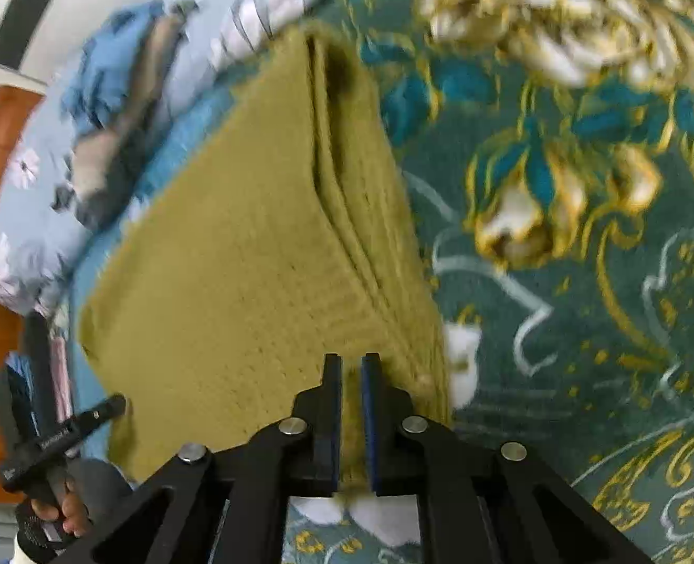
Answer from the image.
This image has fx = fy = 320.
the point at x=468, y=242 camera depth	0.147 metres.
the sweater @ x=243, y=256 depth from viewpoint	0.183 metres.
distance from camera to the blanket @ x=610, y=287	0.108 metres.
